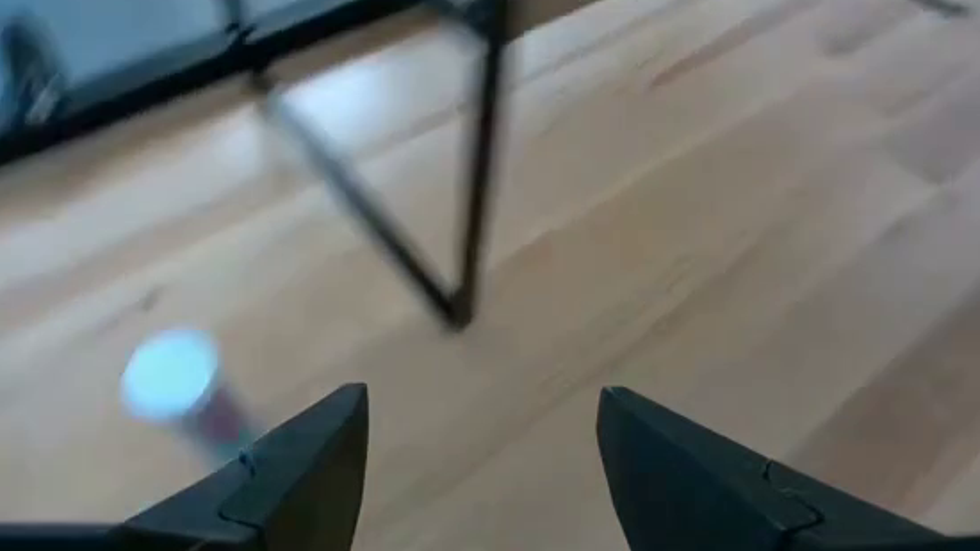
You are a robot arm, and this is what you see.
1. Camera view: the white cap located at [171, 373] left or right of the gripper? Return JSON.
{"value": "left"}
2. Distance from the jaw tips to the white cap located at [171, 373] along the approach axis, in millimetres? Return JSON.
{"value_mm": 53}
